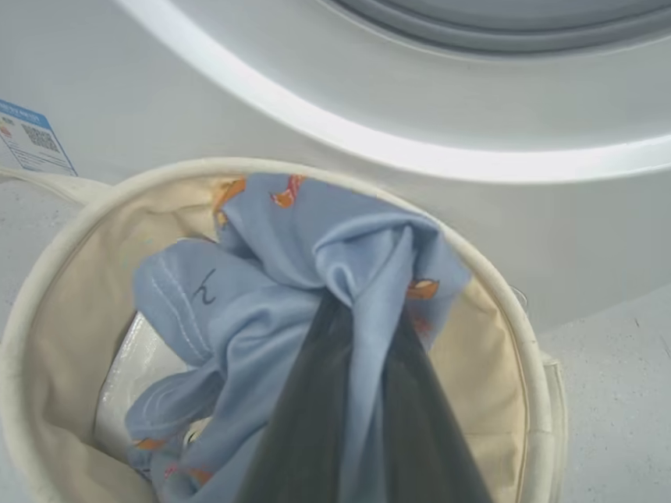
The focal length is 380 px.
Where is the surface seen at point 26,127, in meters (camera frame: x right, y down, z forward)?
(-0.261, -0.105, 0.340)

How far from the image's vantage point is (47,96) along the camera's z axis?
0.295m

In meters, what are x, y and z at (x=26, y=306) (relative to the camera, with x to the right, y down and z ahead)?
(-0.168, 0.030, 0.223)

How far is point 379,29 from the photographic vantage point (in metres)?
0.203

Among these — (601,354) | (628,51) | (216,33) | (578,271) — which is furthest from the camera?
(601,354)

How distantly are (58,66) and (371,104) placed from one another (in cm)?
21.1

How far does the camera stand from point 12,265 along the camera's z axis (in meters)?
0.409

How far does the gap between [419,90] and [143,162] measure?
240 millimetres

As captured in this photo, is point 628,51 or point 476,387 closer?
point 628,51

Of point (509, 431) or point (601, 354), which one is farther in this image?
point (601, 354)

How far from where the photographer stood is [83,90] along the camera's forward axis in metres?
0.278

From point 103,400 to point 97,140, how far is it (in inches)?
7.99

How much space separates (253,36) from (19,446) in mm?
247

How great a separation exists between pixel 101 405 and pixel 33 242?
23.6cm

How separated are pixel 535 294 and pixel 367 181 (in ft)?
0.687

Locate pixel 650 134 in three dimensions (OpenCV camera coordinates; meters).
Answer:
(0.181, -0.067, 0.198)

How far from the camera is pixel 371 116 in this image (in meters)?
0.249

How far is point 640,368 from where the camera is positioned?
0.562m

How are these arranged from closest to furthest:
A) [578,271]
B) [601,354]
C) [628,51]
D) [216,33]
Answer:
[628,51] < [216,33] < [578,271] < [601,354]

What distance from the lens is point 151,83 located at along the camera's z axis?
0.254 m

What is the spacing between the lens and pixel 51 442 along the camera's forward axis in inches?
8.62

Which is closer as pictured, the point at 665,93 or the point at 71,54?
the point at 665,93

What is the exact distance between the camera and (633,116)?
0.636 ft
